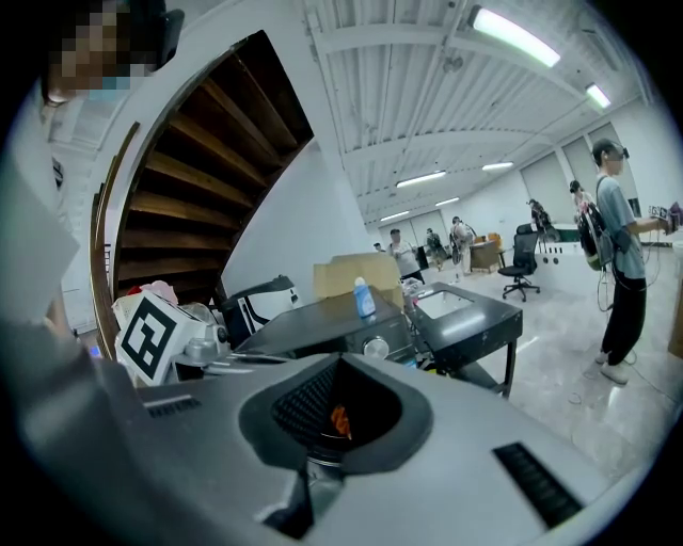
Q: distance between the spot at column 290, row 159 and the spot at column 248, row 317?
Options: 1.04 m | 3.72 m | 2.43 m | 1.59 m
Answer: 1.59 m
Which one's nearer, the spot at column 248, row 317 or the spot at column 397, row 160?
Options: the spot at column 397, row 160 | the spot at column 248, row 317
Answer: the spot at column 248, row 317
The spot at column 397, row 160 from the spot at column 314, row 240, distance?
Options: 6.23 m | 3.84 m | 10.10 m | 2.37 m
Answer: 2.37 m
